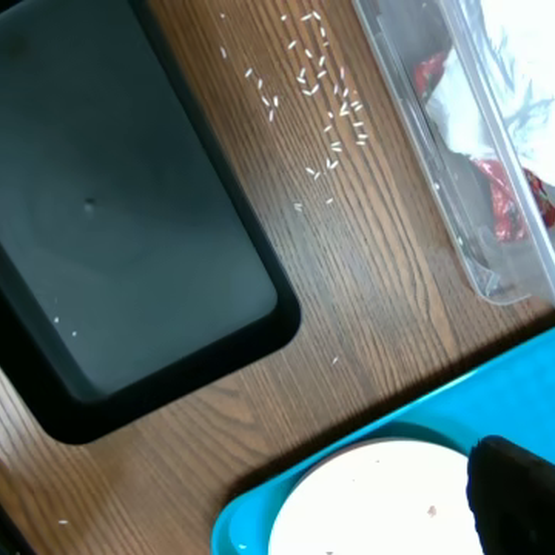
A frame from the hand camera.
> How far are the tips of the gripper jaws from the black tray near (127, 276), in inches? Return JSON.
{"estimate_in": 10.2}
